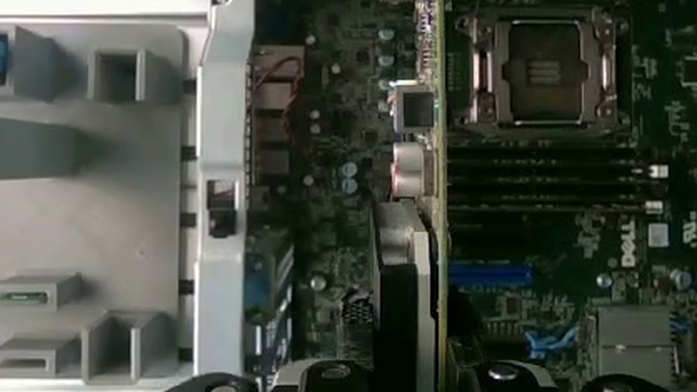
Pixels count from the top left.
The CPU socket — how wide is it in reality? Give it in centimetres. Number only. 8.3
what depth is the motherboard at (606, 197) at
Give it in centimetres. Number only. 38.0
